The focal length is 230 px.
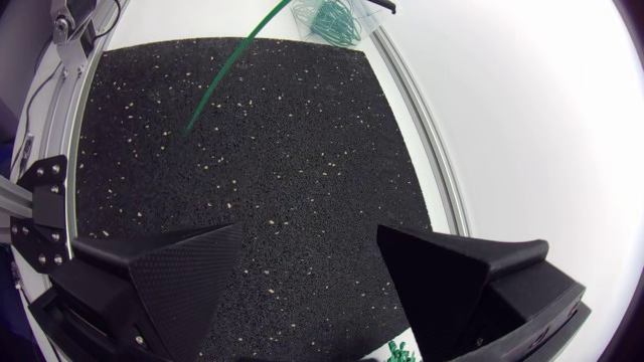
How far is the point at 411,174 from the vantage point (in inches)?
16.68

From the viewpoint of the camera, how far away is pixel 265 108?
13.56 inches

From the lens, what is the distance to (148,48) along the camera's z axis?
0.954ft

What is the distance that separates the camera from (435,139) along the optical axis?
46.8 centimetres

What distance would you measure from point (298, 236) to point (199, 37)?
1.286ft

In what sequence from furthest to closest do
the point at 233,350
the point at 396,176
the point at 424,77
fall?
the point at 424,77
the point at 396,176
the point at 233,350

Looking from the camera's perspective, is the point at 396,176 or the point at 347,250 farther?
the point at 396,176

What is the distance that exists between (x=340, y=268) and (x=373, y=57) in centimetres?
51.4

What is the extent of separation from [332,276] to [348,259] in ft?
0.115

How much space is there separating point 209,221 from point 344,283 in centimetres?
20.4

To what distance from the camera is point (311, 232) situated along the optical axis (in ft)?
1.009

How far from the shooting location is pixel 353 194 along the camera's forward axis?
1.166 feet

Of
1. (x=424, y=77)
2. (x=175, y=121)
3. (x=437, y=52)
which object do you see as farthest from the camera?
(x=424, y=77)

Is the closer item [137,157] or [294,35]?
[137,157]

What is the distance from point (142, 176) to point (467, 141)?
1.986 feet

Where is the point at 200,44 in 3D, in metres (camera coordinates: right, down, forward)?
(-0.203, -0.228, 0.336)

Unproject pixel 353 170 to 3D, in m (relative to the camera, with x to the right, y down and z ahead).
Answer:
(0.067, 0.001, 0.371)

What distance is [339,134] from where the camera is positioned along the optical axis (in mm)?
385

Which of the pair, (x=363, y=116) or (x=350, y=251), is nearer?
(x=350, y=251)

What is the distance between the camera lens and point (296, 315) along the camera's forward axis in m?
0.259

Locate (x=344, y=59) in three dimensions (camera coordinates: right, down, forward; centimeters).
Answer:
(7.2, -24.5, 46.6)

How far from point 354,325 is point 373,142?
31.6cm

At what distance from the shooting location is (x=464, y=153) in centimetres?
43.9
